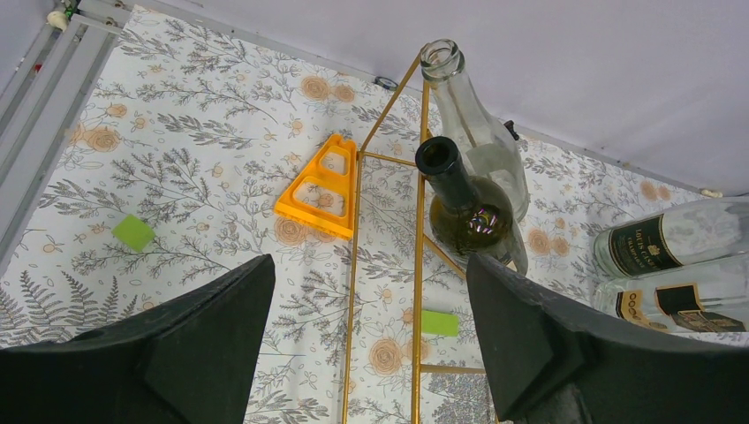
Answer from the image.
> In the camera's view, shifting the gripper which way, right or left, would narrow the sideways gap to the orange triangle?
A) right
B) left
B
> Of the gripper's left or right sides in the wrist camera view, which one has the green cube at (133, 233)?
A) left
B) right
A
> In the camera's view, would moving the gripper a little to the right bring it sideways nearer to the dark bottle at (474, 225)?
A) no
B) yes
B
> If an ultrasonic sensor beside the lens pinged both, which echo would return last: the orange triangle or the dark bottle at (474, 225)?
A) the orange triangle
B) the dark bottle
A
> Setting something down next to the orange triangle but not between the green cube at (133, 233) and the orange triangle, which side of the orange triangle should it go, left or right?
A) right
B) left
A
